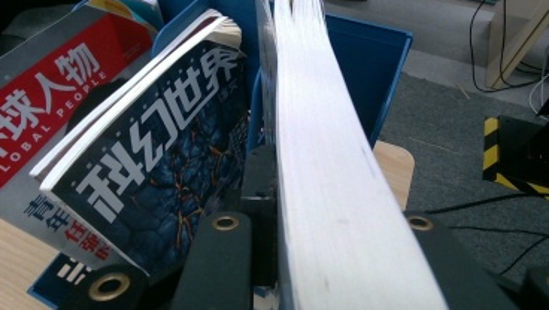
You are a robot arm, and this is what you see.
What's the z-distance of point x=416, y=8 from the camera? I need it in centimeters. Answer: 178.8
Which is closer to where the photo was taken from, point x=506, y=204 or point x=348, y=213? Answer: point x=348, y=213
Estimate the camera's range to point x=369, y=261. I need it in centimeters. Answer: 6.1
